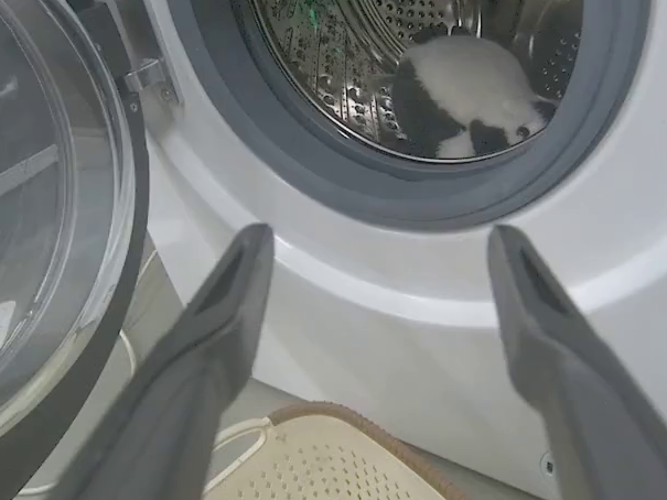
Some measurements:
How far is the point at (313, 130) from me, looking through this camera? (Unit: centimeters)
~49.7 cm

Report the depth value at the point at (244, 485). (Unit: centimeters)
~51.5 cm

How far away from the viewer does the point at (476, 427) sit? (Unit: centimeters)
~50.8 cm

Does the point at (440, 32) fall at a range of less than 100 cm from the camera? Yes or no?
Yes

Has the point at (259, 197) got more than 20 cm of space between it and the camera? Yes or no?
Yes

